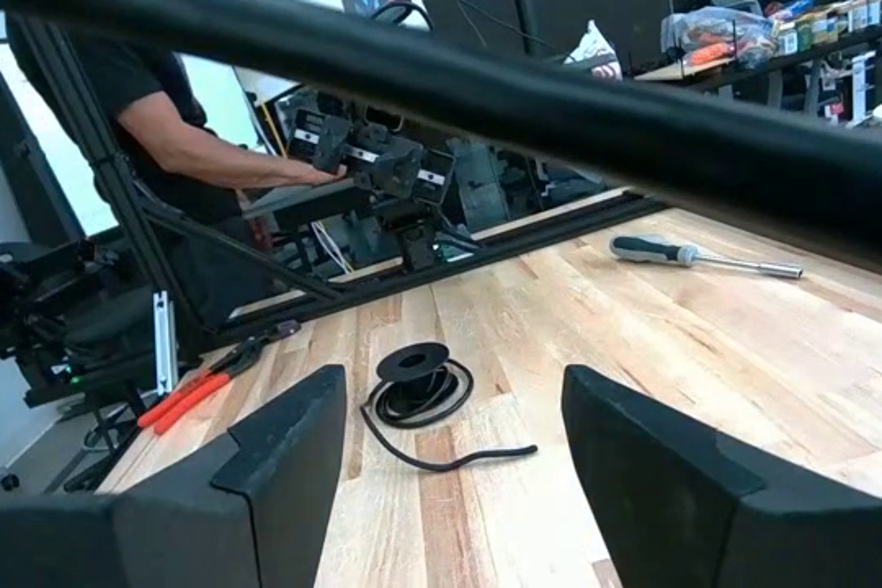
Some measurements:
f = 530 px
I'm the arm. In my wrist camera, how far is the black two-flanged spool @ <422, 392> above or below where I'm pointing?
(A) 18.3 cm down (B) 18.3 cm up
A

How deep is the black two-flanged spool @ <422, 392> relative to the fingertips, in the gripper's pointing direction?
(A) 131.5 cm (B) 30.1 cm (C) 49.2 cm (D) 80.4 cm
B

